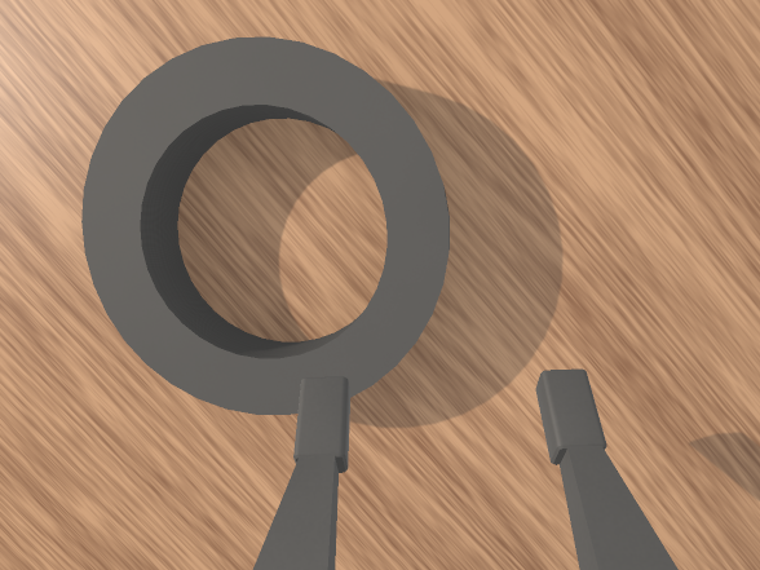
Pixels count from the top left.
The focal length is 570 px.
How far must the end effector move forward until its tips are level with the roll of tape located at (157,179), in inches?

3.1

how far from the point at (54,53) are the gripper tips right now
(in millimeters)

175

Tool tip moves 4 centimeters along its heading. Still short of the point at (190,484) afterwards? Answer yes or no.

No.

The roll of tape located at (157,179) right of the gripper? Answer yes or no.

No.

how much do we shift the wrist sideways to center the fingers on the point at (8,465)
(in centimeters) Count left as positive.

16.1

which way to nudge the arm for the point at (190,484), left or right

left

